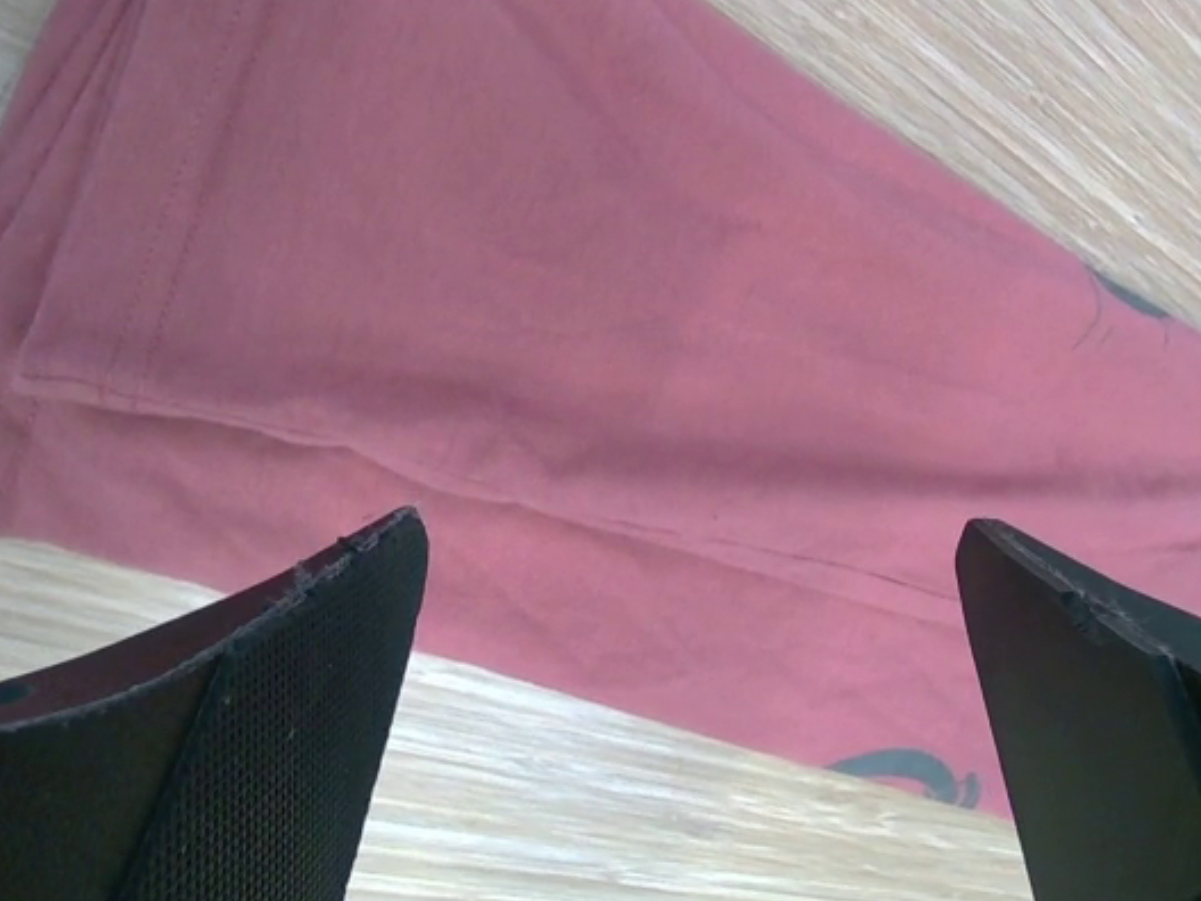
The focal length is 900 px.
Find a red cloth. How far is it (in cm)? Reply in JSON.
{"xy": [394, 201], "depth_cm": 22.1}
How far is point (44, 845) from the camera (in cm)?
6.2
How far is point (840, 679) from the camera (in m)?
0.323
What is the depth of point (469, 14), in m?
0.217
